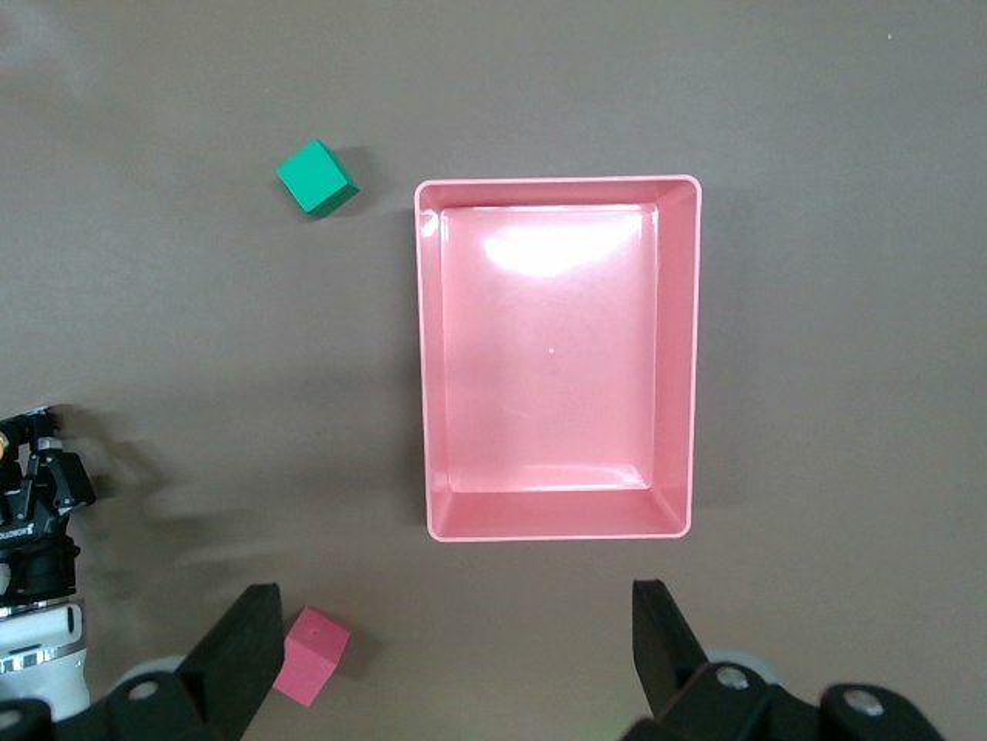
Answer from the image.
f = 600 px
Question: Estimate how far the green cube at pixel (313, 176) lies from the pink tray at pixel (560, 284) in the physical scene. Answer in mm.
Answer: 259 mm

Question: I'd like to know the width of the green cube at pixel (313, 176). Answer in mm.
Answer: 52 mm

